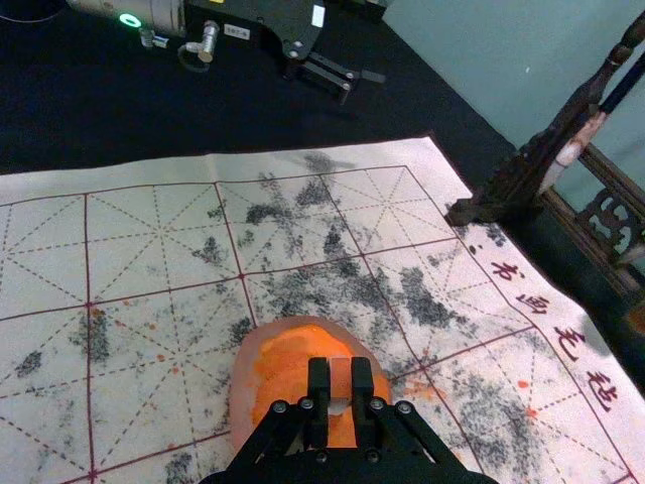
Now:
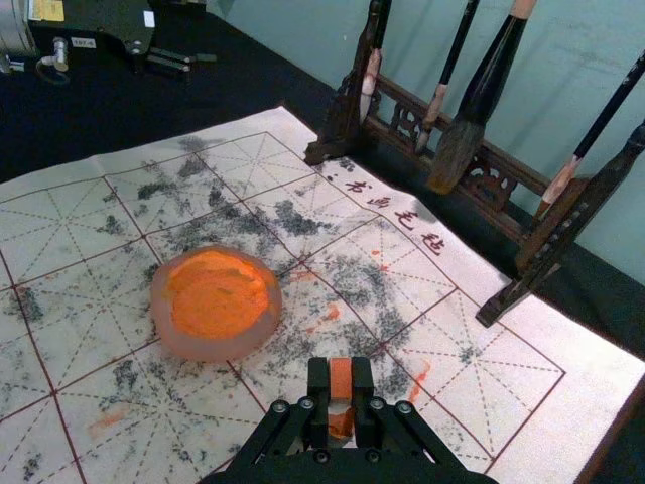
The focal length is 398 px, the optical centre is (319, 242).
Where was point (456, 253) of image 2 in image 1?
[631, 414]
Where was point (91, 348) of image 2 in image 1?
[149, 421]
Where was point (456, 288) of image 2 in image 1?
[628, 474]
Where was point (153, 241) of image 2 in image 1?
[251, 286]
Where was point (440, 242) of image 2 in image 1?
[612, 390]
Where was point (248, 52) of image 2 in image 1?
[399, 60]
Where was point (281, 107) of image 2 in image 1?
[428, 138]
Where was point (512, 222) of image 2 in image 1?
out of view
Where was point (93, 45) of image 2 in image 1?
[246, 36]
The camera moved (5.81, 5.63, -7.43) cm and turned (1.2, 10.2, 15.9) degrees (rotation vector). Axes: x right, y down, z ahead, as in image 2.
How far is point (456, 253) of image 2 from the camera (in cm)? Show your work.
Same point in image 1: (631, 414)
Lens distortion: small
With the camera's turn undone = (631, 414) rotated by (-1.2, -10.2, -15.9) degrees = (563, 330)
Parallax in x = 563 - 456 = 107 px
Pixels from centre = 563 - 319 = 244 px
Depth = (focal length * move right - pixels from centre * move ahead) / parallax = (398 * 5.81 - 244 * (-7.43)) / 107 = (2312.38 - (-1812.92)) / 107 = 4125.3 / 107 = 38.6 cm
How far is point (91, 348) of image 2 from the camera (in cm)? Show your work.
Same point in image 1: (149, 421)
Lens distortion: small
With the camera's turn undone = (149, 421) rotated by (-1.2, -10.2, -15.9) degrees = (121, 501)
Parallax in y = 501 - 348 = 153 px
Pixels from centre = 501 - 242 = 259 px
Depth = (focal length * move down - pixels from centre * move ahead) / parallax = (398 * 5.63 - 259 * (-7.43)) / 153 = (2240.74 - (-1924.37)) / 153 = 4165.11 / 153 = 27.2 cm
